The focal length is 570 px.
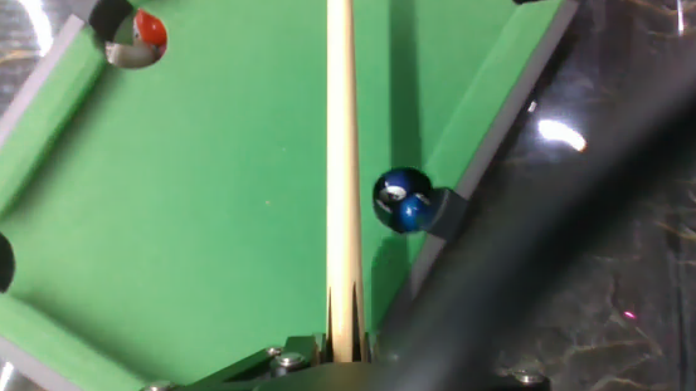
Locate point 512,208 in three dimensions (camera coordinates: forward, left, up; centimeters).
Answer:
(35.3, -10.3, -0.8)

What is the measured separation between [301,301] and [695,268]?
24.0 cm

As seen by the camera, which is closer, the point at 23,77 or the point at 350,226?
the point at 350,226

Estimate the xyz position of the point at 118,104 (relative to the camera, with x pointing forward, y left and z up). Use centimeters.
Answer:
(31.2, 12.5, 4.9)

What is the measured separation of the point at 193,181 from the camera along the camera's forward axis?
0.31 m

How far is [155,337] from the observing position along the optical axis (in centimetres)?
29.7

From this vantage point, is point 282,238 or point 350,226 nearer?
point 350,226

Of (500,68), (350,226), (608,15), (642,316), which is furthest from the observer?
(608,15)

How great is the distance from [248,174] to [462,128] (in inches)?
4.56

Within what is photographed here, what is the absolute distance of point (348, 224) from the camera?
0.18 meters

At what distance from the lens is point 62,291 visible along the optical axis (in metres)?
0.30

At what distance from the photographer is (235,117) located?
0.31 meters

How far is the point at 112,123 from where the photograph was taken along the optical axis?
311mm

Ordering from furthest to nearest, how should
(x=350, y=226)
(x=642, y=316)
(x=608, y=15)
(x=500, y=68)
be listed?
1. (x=608, y=15)
2. (x=642, y=316)
3. (x=500, y=68)
4. (x=350, y=226)

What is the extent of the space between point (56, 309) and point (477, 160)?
9.10 inches

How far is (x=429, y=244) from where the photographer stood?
0.28m

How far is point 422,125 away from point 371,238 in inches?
2.66

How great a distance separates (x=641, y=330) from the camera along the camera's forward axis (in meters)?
0.34

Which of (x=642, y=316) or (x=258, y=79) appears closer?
(x=258, y=79)

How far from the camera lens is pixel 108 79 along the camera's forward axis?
12.26 inches

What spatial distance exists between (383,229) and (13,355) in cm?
19.1

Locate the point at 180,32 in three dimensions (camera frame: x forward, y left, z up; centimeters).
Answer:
(31.6, 9.3, 9.1)

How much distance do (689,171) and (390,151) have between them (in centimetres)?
19.5
